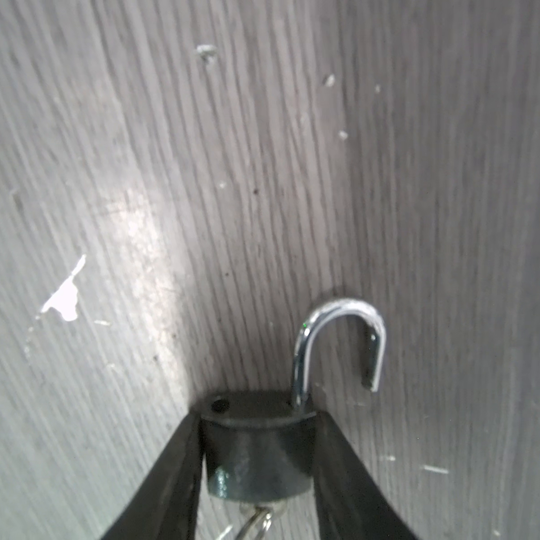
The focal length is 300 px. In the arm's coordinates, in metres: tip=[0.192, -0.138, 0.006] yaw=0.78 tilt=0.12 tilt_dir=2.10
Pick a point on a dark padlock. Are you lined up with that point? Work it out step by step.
Dark padlock: pixel (258, 462)
Where the gripper would land: (252, 432)
Gap right in the picture ≈ 0.001 m
Gap up in the picture ≈ 0.002 m
Picture right, in the arm's axes = (cos(yaw), sin(yaw)) = (cos(0.78), sin(0.78)) = (0.711, 0.703)
Picture up, in the arm's axes = (-sin(yaw), cos(yaw)) = (-0.703, 0.711)
Move = gap right * picture right + gap up * picture up = 0.001 * (0.711, 0.703) + 0.002 * (-0.703, 0.711) = (-0.001, 0.002) m
Goal = tip + move = (0.192, -0.138) + (-0.001, 0.002) = (0.191, -0.136) m
Length of the move = sqrt((-0.001)^2 + 0.002^2) = 0.002 m
Lined up (within 0.02 m)? 0.002 < 0.02, so yes
